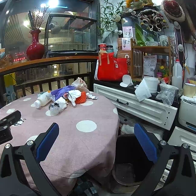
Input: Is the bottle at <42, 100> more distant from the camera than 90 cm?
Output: no
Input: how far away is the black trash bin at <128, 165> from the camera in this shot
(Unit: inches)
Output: 19.4
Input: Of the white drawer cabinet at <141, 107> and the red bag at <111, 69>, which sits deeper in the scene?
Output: red bag
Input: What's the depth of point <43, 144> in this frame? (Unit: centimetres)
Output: 6.8
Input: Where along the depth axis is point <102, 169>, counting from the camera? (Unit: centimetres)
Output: 22.9
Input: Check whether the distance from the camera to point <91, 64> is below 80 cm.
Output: no
